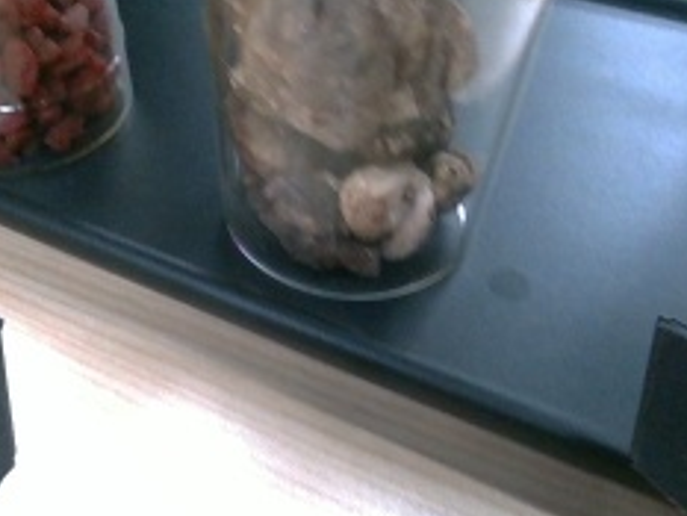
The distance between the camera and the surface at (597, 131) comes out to 19.9 cm.
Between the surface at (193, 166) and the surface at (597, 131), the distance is 11.8 cm.
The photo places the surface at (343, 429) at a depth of 13.8 cm.
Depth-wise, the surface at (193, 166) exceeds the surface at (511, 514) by 4.8 cm.
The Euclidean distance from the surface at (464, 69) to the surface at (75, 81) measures 10.3 cm.
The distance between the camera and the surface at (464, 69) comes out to 12.1 cm.
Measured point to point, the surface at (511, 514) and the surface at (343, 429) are 3.7 cm apart.
